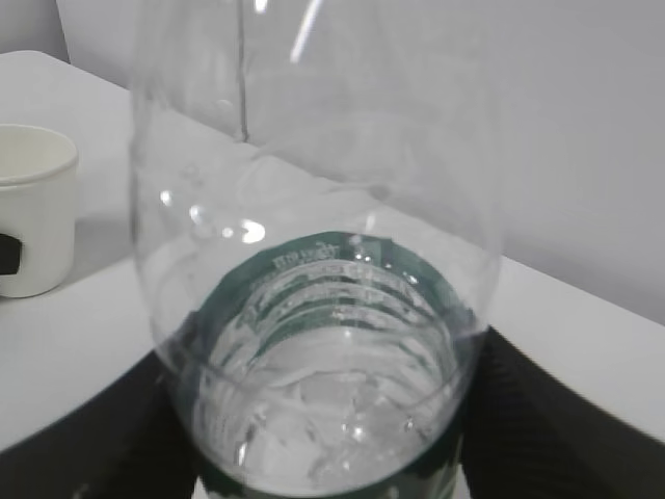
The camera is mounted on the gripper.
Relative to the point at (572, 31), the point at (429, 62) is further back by 69 mm.
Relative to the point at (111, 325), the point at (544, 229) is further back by 63 mm.
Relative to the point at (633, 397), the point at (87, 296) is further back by 55 mm.
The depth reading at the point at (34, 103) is 588 mm.
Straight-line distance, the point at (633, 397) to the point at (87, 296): 329 mm.
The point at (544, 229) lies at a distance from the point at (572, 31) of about 137 mm.
